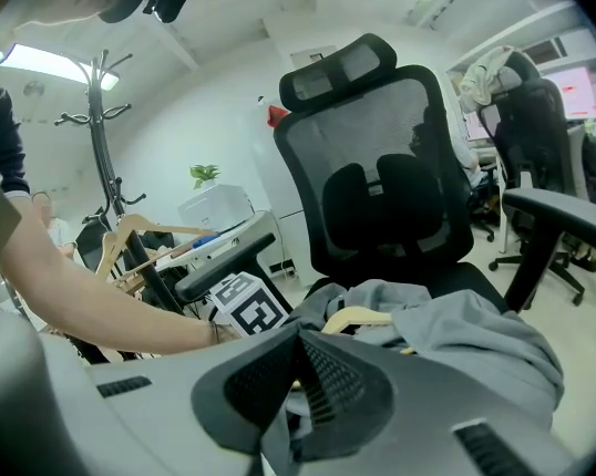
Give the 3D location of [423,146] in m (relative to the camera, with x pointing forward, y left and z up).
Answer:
(0.338, -0.318, 0.235)

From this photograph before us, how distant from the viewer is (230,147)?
155.1 cm

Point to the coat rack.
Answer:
(98, 109)

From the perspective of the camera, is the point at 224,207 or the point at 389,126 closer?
the point at 389,126

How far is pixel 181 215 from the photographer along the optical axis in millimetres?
822

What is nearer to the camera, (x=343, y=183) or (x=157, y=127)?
(x=343, y=183)

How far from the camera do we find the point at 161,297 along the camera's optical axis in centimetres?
45.1

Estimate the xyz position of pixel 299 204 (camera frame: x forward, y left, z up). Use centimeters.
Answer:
(120.4, -1.2, 24.7)

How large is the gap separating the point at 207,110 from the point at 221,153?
531 millimetres

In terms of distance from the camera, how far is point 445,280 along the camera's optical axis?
32.9 cm

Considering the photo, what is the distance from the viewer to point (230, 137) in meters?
1.52

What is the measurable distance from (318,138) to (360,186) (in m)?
0.20

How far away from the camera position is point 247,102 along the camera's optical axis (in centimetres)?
141.8

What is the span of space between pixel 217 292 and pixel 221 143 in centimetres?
183.4

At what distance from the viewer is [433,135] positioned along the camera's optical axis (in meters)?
0.32

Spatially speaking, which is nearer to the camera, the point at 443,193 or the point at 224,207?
the point at 443,193

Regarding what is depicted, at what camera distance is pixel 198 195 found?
0.80 m

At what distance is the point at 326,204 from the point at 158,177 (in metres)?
2.16
